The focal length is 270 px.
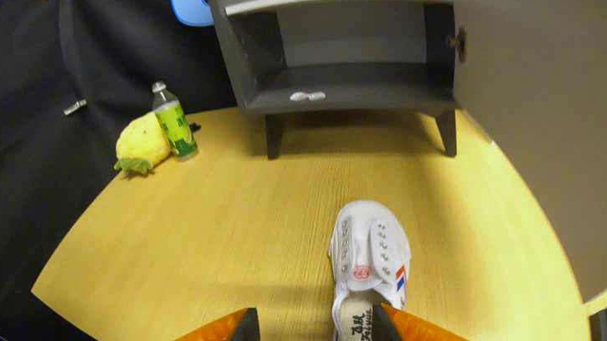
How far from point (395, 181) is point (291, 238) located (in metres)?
0.187

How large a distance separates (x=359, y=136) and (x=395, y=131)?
0.252 feet

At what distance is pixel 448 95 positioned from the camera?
0.370 metres

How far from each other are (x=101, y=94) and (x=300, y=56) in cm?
71.6

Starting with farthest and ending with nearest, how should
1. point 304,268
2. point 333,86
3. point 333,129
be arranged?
point 333,129, point 333,86, point 304,268

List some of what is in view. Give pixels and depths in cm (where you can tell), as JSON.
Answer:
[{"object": "white canvas shoe", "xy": [366, 279]}, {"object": "grey shoe cabinet", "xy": [341, 14], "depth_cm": 53.0}, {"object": "green-labelled bottle", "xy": [175, 121], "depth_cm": 51.2}, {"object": "wooden table", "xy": [192, 246], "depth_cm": 35.0}, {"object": "yellow pineapple plush toy", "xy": [142, 144], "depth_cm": 53.2}]

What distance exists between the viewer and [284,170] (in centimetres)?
47.1

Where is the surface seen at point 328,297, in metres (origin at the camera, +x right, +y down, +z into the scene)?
(0.026, 0.154, 0.260)

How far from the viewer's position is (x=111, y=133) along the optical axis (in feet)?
2.722

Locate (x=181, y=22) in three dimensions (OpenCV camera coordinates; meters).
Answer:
(-0.359, -0.517, 0.635)

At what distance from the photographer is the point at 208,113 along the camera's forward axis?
79.7cm

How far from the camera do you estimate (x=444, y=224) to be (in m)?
0.314

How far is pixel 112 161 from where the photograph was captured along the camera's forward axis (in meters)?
0.865

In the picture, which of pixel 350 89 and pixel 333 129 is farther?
pixel 333 129

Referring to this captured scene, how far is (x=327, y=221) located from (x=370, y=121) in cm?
32.9

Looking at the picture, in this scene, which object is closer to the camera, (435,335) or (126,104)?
(435,335)

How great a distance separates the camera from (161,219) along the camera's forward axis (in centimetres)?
41.0

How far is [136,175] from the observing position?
1.835 ft
